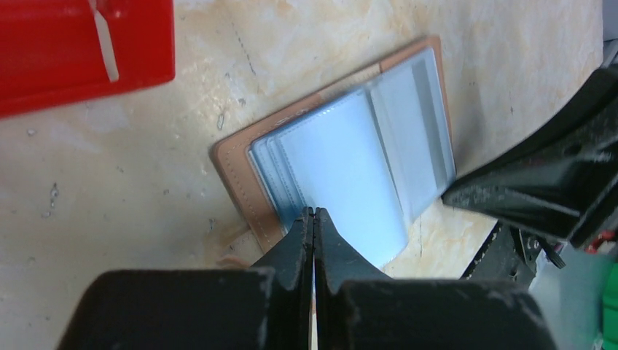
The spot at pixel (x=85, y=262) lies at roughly 107 millimeters from the camera.
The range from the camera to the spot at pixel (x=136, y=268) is 117 millimeters.
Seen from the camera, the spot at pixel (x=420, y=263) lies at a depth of 231 millimeters.
